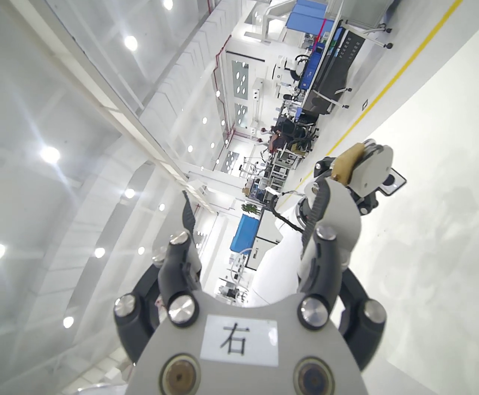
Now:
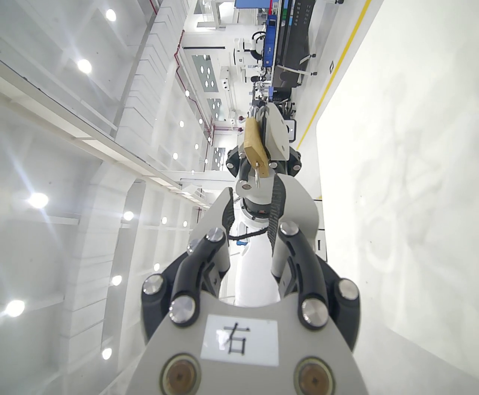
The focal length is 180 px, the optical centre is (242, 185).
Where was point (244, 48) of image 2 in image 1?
[285, 67]
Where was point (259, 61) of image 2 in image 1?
[296, 82]
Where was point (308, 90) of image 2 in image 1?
[336, 121]
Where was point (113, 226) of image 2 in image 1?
[112, 199]
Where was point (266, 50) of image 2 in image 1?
[306, 73]
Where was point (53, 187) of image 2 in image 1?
[67, 146]
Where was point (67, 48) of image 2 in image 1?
[119, 21]
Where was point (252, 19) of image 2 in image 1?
[296, 41]
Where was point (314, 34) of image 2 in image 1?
[355, 70]
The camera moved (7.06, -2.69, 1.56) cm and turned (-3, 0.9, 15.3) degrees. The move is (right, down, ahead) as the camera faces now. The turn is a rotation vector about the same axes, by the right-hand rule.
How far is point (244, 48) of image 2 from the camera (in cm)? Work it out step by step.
Match in image 1: (285, 67)
Lens distortion: small
Corrected for the turn = (285, 67) rotated by (3, -0.9, -15.3) degrees = (249, 46)
Shift in x = 249 - 244 = 5 px, too small to triangulate
Depth by eye ≈ 360.0 cm
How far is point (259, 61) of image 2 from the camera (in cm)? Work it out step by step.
Match in image 1: (296, 82)
Lens distortion: small
Corrected for the turn = (296, 82) rotated by (3, -0.9, -15.3) degrees = (264, 59)
Shift in x = 264 - 259 = 5 px, too small to triangulate
Depth by eye ≈ 372.0 cm
